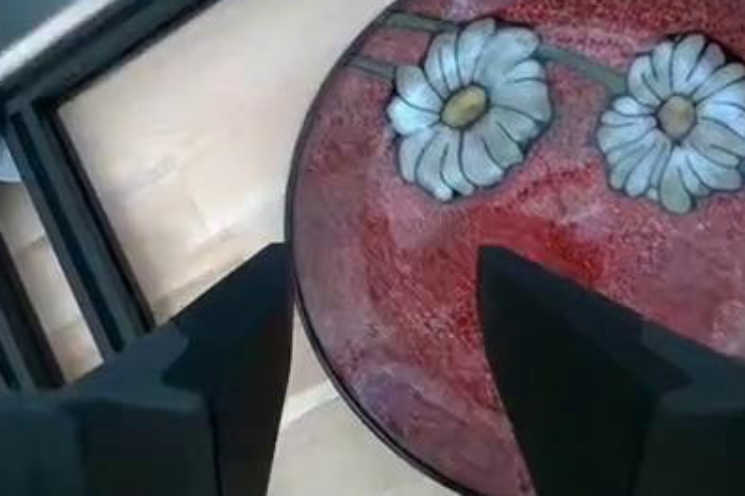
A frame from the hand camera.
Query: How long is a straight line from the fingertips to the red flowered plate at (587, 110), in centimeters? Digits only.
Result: 16.5
